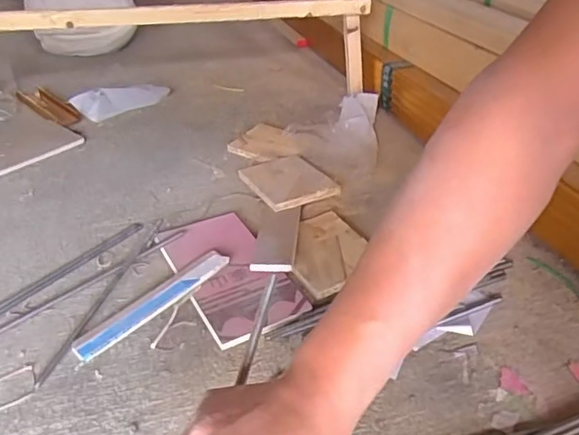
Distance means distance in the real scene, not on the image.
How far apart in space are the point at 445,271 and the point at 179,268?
1.375ft

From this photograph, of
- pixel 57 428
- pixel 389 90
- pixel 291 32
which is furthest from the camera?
pixel 291 32

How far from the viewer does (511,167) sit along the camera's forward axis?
31.1cm

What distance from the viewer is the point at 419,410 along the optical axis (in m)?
0.52

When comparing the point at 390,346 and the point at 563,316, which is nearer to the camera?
the point at 390,346

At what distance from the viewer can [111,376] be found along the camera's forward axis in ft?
1.81

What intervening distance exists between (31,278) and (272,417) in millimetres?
499

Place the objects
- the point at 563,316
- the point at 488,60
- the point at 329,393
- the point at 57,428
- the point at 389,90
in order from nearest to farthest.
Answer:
the point at 329,393, the point at 57,428, the point at 563,316, the point at 488,60, the point at 389,90

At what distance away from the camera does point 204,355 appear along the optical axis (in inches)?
22.56

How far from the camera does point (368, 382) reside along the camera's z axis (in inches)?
12.38

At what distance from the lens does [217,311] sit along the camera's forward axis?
612mm

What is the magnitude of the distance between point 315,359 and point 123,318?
34.5 centimetres

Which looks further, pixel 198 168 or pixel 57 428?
pixel 198 168

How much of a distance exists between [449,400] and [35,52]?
4.679 ft

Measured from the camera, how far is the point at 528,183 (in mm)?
321

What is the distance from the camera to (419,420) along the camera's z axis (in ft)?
1.69

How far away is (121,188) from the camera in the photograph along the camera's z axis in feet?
2.81

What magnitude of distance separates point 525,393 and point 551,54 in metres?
0.38

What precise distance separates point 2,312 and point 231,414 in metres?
0.44

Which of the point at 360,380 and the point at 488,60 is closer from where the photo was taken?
the point at 360,380

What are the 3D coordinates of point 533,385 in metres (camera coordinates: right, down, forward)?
(0.246, 0.168, 0.545)

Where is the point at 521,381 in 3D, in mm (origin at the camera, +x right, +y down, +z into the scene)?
(236, 165, 550)

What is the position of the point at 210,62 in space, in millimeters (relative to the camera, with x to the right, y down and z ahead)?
(-216, -423, 1409)
